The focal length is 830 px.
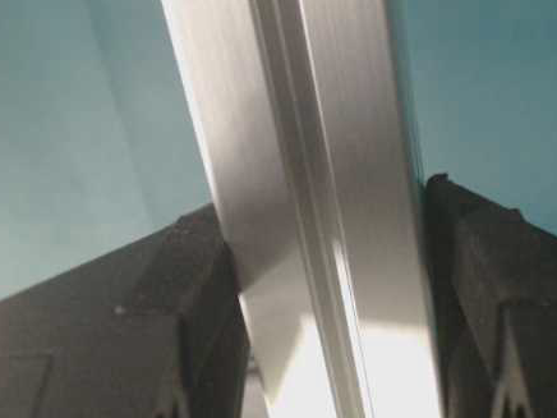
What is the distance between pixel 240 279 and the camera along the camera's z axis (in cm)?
12.9

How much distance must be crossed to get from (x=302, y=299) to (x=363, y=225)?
16mm

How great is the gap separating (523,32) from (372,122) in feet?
1.264

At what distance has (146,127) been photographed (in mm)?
518

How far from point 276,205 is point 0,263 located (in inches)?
19.27

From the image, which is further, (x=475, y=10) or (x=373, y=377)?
(x=475, y=10)

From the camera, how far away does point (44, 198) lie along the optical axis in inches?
21.53

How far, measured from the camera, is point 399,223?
4.81 inches

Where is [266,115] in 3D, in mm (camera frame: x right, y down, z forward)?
(-2, -13, 117)

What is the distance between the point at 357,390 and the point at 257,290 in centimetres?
2.6

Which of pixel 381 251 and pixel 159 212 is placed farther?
pixel 159 212

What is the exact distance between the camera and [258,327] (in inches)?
5.23

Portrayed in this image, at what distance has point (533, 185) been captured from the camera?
509 mm

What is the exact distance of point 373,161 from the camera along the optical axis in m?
0.119

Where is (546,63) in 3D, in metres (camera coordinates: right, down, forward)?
(0.155, -0.085, 0.475)

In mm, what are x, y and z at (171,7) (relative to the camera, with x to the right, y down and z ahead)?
(-14, -27, 113)

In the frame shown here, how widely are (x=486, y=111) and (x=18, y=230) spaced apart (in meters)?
0.313

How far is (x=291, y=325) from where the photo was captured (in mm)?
132

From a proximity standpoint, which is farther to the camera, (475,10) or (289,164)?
(475,10)

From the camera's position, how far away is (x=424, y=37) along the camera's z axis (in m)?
0.477

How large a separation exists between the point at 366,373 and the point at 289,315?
1.6 cm
